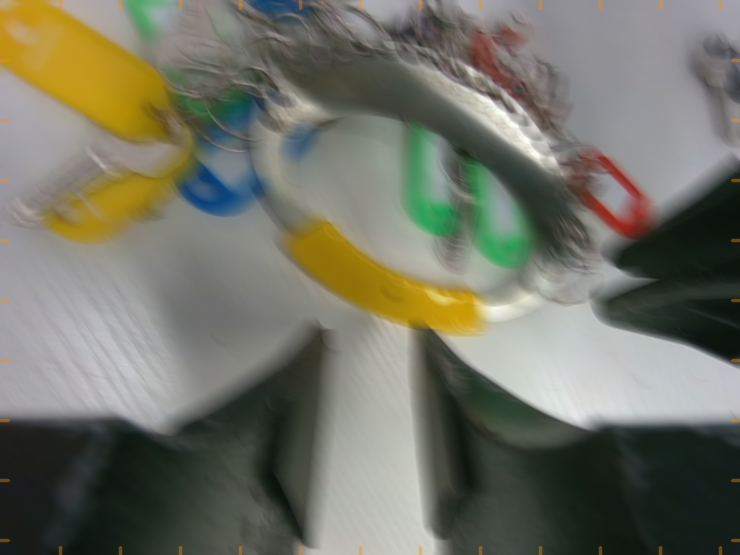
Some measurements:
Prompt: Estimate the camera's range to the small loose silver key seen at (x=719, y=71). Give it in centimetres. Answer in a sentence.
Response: The distance between the lens and the small loose silver key seen at (x=719, y=71) is 22.6cm.

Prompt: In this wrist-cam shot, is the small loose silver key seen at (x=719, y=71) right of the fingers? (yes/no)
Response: Yes

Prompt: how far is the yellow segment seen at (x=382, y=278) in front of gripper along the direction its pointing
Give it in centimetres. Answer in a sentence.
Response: Counting only the direction the gripper points, the yellow segment seen at (x=382, y=278) is ahead of the jaw tips by 2.3cm.

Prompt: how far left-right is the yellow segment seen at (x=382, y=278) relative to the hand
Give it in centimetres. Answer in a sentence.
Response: The arm's lateral step to align the jaws with the yellow segment seen at (x=382, y=278) is 0.4cm to the right.

